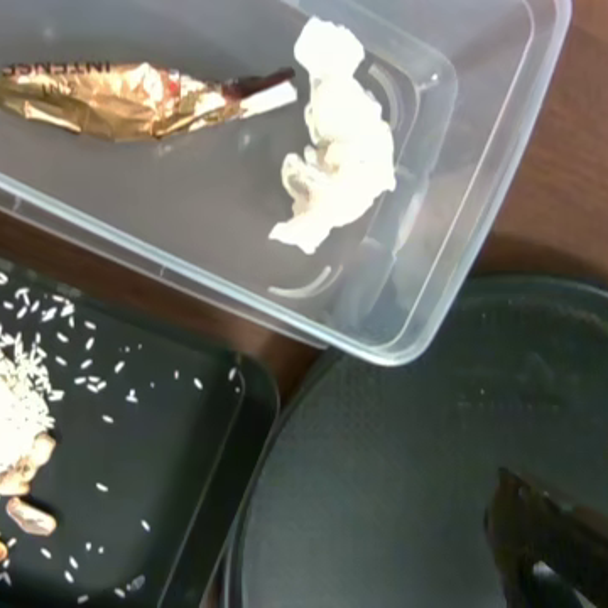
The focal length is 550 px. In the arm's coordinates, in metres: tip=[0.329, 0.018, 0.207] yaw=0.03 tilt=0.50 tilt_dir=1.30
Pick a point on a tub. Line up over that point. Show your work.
Tub: at (461, 254)
Where the gripper would land: (163, 371)
Offset right in the picture ≈ 0.118 m
Offset up in the picture ≈ 0.057 m
Picture right, in the arm's axes = (cos(yaw), sin(yaw)) = (cos(0.03), sin(0.03)) = (1.000, 0.030)
Picture up, in the arm's axes = (-sin(yaw), cos(yaw)) = (-0.030, 1.000)
Move = offset right * picture right + offset up * picture up = 0.118 * (1.000, 0.030) + 0.057 * (-0.030, 1.000) = (0.116, 0.061) m
Goal = tip + move = (0.329, 0.018) + (0.116, 0.061) = (0.445, 0.079) m
Length of the move = sqrt(0.116^2 + 0.061^2) = 0.131 m
Lined up to begin with (within 0.02 m)? 0.131 >= 0.02, so no
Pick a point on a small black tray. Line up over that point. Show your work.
Small black tray: at (193, 389)
Where the gripper would land: (163, 371)
Offset right in the picture ≈ 0.017 m
Offset up in the picture ≈ -0.011 m
Picture right, in the arm's axes = (cos(yaw), sin(yaw)) = (cos(0.03), sin(0.03)) = (1.000, 0.030)
Picture up, in the arm's axes = (-sin(yaw), cos(yaw)) = (-0.030, 1.000)
Move = offset right * picture right + offset up * picture up = 0.017 * (1.000, 0.030) + (-0.011) * (-0.030, 1.000) = (0.017, -0.010) m
Goal = tip + move = (0.329, 0.018) + (0.017, -0.010) = (0.346, 0.008) m
Length of the move = sqrt(0.017^2 + (-0.010)^2) = 0.01972 m
Lined up to begin with (within 0.02 m)? 0.01972 < 0.02, so yes
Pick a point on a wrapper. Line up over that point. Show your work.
Wrapper: at (108, 98)
Where the gripper would land: (163, 371)
Offset right in the picture ≈ -0.031 m
Offset up in the picture ≈ 0.141 m
Picture right, in the arm's axes = (cos(yaw), sin(yaw)) = (cos(0.03), sin(0.03)) = (1.000, 0.030)
Picture up, in the arm's axes = (-sin(yaw), cos(yaw)) = (-0.030, 1.000)
Move = offset right * picture right + offset up * picture up = -0.031 * (1.000, 0.030) + 0.141 * (-0.030, 1.000) = (-0.035, 0.140) m
Goal = tip + move = (0.329, 0.018) + (-0.035, 0.140) = (0.294, 0.158) m
Length of the move = sqrt((-0.035)^2 + 0.140^2) = 0.144 m
Lined up to begin with (within 0.02 m)? 0.144 >= 0.02, so no
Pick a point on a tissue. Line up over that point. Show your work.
Tissue: at (335, 142)
Where the gripper would land: (163, 371)
Offset right in the picture ≈ 0.082 m
Offset up in the picture ≈ 0.119 m
Picture right, in the arm's axes = (cos(yaw), sin(yaw)) = (cos(0.03), sin(0.03)) = (1.000, 0.030)
Picture up, in the arm's axes = (-sin(yaw), cos(yaw)) = (-0.030, 1.000)
Move = offset right * picture right + offset up * picture up = 0.082 * (1.000, 0.030) + 0.119 * (-0.030, 1.000) = (0.078, 0.121) m
Goal = tip + move = (0.329, 0.018) + (0.078, 0.121) = (0.407, 0.139) m
Length of the move = sqrt(0.078^2 + 0.121^2) = 0.144 m
Lined up to begin with (within 0.02 m)? 0.144 >= 0.02, so no
